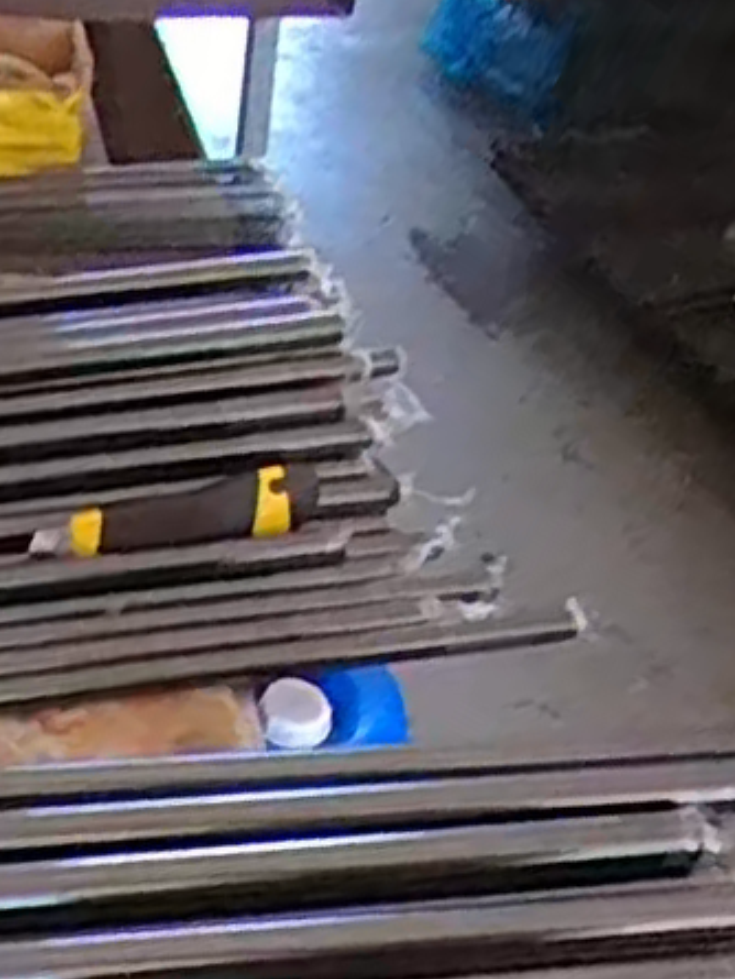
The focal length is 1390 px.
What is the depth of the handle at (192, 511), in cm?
76.6
